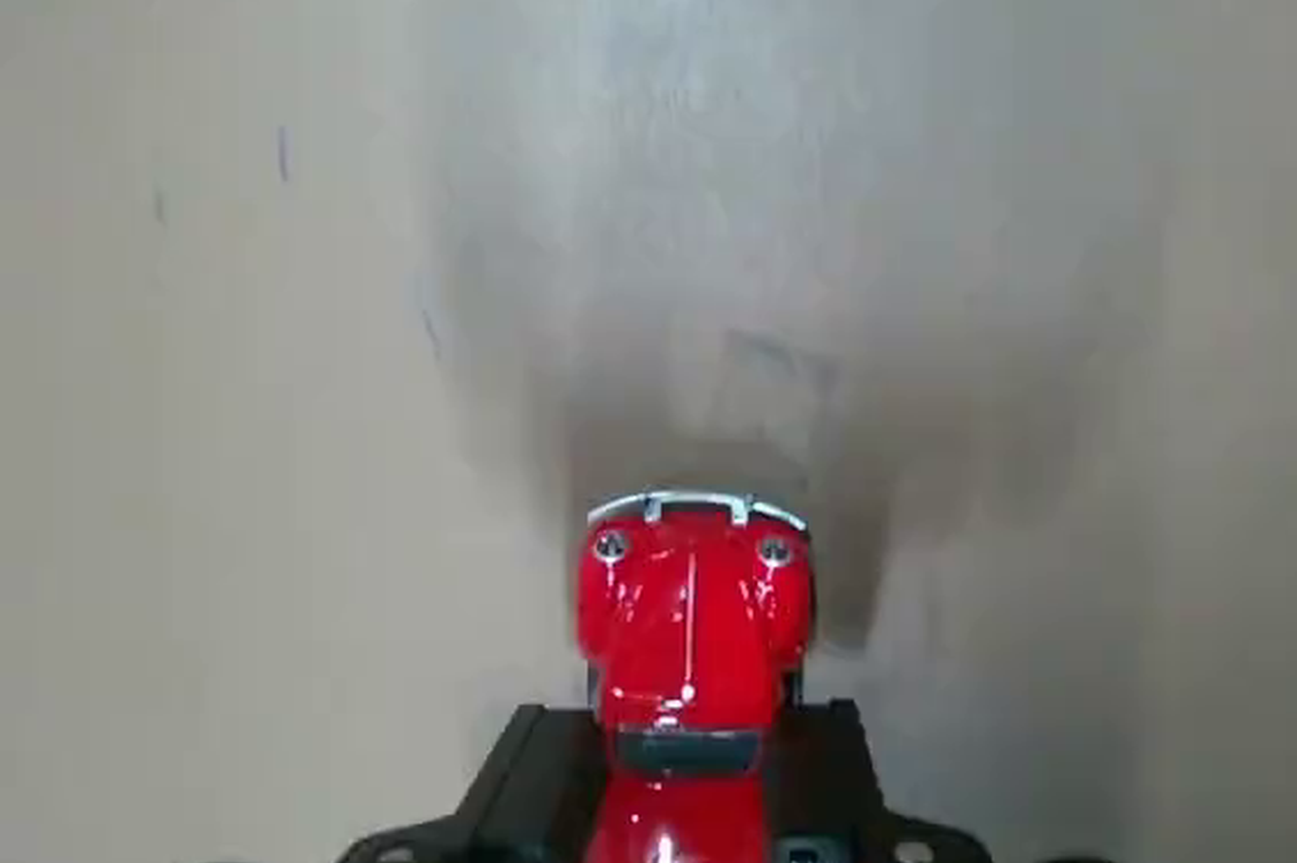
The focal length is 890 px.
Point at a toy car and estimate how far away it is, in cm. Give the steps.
Pixel: (696, 604)
Endpoints: (695, 492), (695, 772)
Size in pixels = 772 - 492 = 280 px
Real size ≈ 4.9 cm
Distance from the camera = focal length · real size / size in pixels = 890 · 4.9 / 280 = 15.6 cm
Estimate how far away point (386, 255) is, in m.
0.178
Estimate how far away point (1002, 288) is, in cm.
17.5
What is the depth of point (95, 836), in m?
0.213
